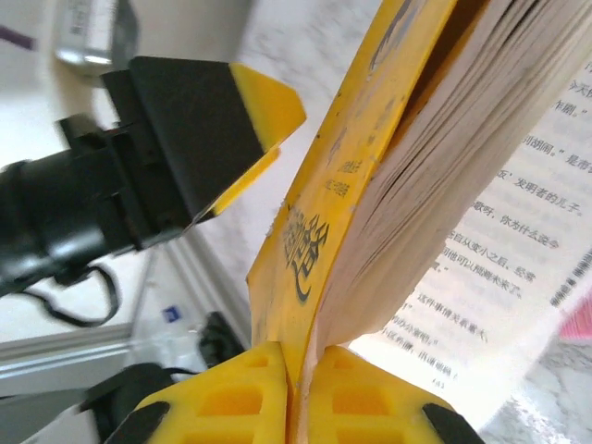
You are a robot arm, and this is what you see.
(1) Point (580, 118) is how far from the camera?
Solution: 18.2 centimetres
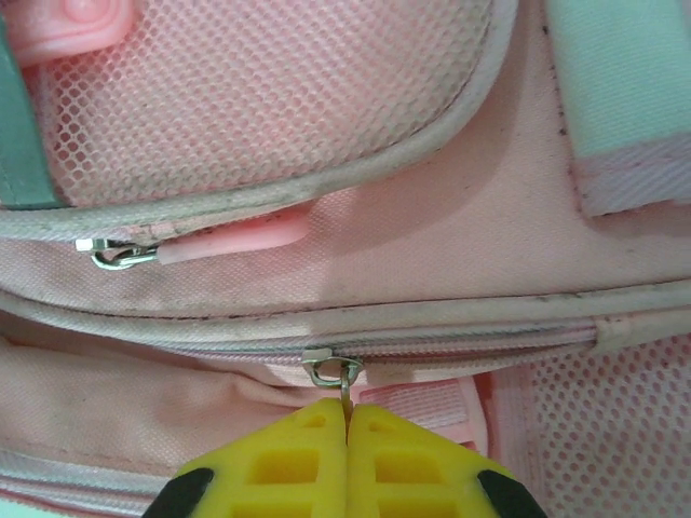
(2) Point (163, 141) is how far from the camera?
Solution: 8.0 centimetres
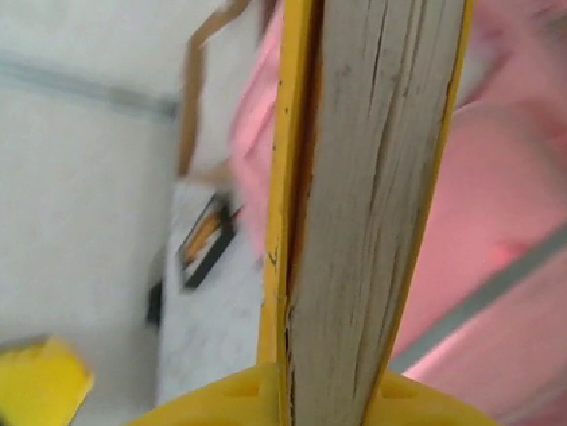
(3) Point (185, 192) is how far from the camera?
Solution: 83.9 centimetres
